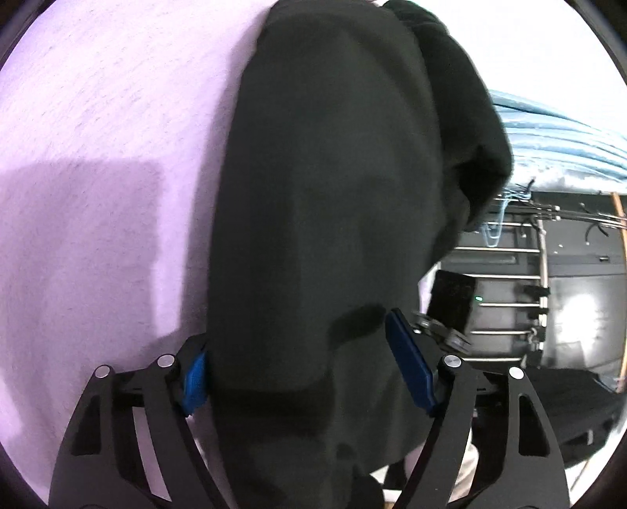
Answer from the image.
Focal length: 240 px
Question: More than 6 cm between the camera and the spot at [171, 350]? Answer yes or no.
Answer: Yes

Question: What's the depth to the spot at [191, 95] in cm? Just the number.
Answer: 9.0

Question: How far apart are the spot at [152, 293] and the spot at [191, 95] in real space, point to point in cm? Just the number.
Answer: 9.6

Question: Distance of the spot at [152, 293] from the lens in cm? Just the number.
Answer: 8.2

